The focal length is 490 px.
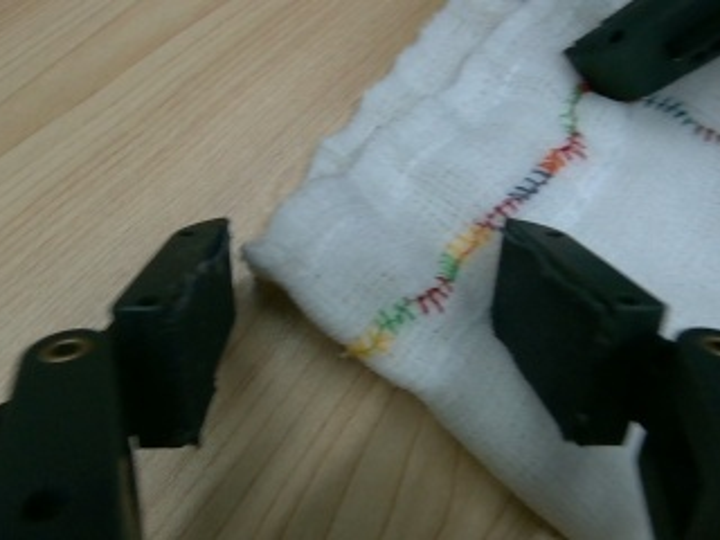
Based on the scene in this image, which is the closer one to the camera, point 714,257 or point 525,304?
point 525,304

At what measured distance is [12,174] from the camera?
0.113 metres

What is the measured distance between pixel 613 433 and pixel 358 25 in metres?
0.124

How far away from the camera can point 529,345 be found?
0.083 metres

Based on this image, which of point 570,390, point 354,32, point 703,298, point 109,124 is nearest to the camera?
point 570,390

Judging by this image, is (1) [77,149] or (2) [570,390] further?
(1) [77,149]

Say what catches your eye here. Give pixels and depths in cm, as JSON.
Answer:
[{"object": "towel", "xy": [642, 192], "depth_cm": 11.0}]

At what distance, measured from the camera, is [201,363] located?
7.3 cm

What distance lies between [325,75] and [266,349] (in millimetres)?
78

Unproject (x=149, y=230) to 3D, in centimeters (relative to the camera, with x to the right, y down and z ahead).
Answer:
(-4.9, -0.9, 11.2)

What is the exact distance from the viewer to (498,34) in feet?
0.398

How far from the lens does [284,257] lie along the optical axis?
0.086 metres

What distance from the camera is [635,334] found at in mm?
67

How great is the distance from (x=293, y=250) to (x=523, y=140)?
0.057 meters

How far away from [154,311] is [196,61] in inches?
3.77

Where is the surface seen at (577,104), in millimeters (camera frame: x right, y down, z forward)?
(49, -38, 114)

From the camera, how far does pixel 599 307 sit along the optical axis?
68 mm

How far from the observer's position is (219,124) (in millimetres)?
125
